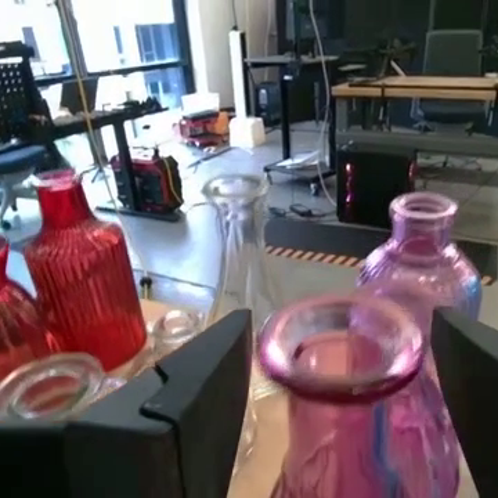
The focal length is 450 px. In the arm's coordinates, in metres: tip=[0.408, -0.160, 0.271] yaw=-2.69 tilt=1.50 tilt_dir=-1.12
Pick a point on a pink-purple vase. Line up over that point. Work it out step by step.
Pink-purple vase: pixel (343, 345)
Where the gripper would land: (346, 325)
Gap right in the image ~ -0.002 m
Gap up in the image ~ -0.013 m
Image right, in the arm's axes = (cos(yaw), sin(yaw)) = (cos(-2.69), sin(-2.69)) = (-0.900, -0.436)
Image up, in the arm's axes = (-sin(yaw), cos(yaw)) = (0.436, -0.900)
Move = gap right * image right + gap up * image up = -0.002 * (-0.900, -0.436) + (-0.013) * (0.436, -0.900) = (-0.004, 0.013) m
New position = tip + move = (0.408, -0.160) + (-0.004, 0.013) = (0.404, -0.147) m
Distance to move = sqrt((-0.004)**2 + 0.013**2) = 0.014 m
Lined up before the move (within 0.02 m)? 0.014 < 0.02, so yes
